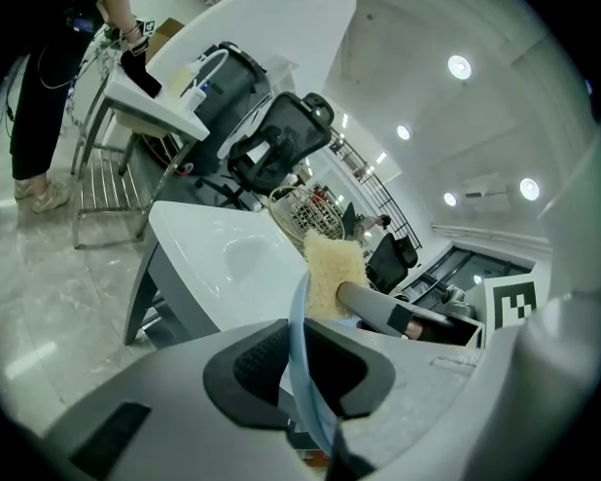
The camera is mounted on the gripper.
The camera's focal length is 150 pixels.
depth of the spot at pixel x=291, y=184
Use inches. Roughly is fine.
~47 in.
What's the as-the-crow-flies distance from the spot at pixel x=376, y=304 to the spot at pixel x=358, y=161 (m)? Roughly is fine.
~6.90 m.
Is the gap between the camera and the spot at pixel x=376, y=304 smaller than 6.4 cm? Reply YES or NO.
NO.
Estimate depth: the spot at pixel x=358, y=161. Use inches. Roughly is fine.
~221 in.
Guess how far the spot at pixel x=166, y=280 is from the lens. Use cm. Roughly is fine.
~16 cm.
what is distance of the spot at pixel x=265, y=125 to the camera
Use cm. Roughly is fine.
~92 cm.
